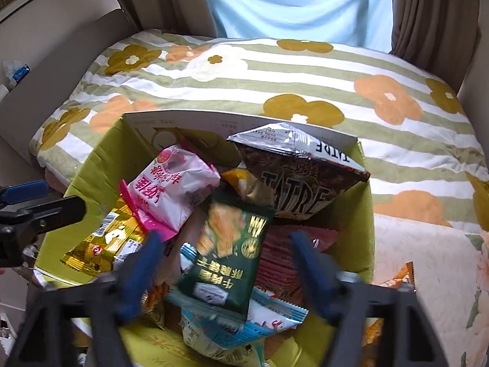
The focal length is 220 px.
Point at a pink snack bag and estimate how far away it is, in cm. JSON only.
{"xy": [177, 181], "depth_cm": 20.7}
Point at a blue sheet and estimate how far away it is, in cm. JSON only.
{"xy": [313, 10], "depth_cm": 87.3}
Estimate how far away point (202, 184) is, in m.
0.22
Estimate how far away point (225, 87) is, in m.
0.75
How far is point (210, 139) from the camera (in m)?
0.26
